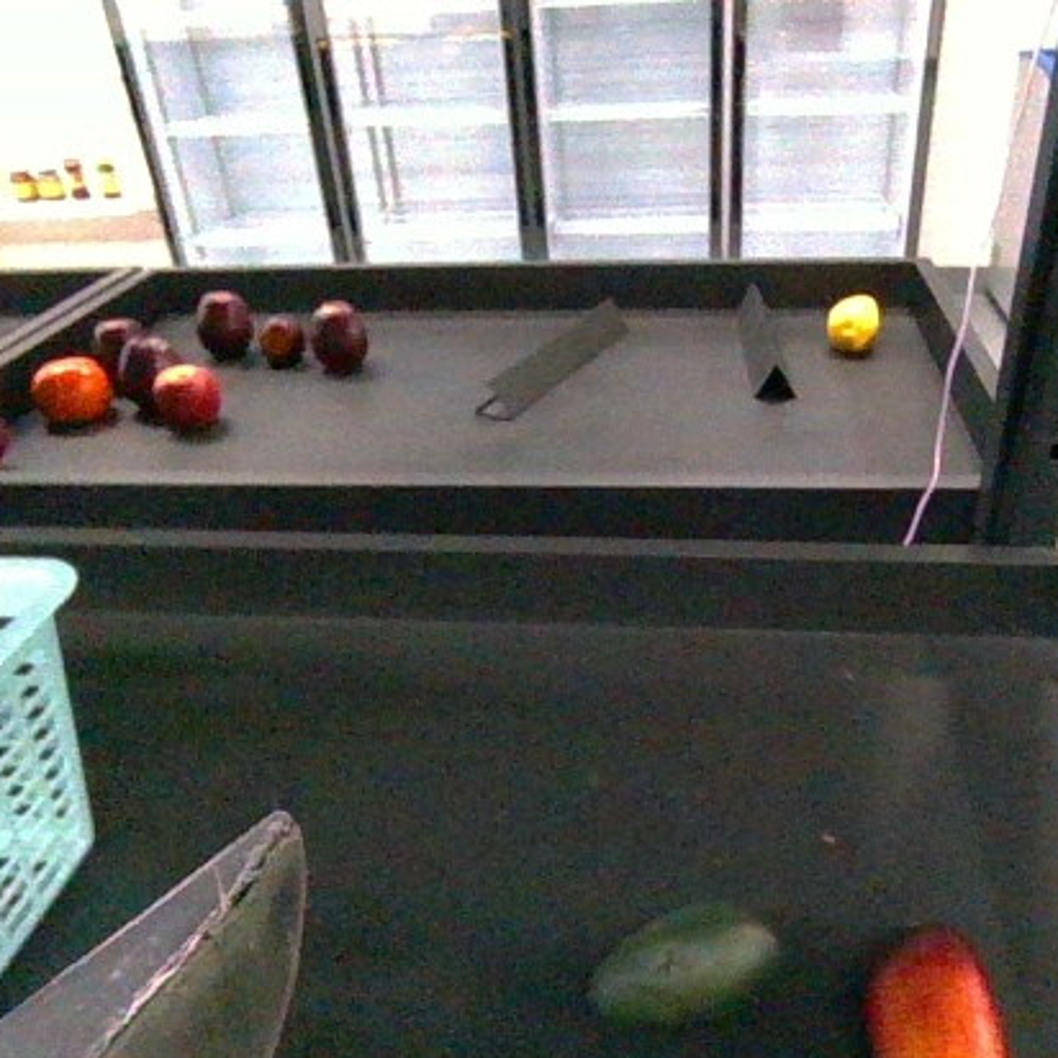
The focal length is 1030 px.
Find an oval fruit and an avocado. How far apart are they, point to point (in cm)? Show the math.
Oval fruit: at (941, 1043), depth ≈ 45.8 cm
Avocado: at (689, 964), depth ≈ 50.8 cm
Gap in the image plane ≈ 11.3 cm
Depth gap = 50.8 - 45.8 = 5.0 cm
Total distance = √(gap in the image plane² + depth gap²) = √(11.3² + 5.0²) = 12.4 cm
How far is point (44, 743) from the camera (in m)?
0.56
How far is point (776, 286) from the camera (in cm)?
147.3
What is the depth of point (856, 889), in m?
0.60
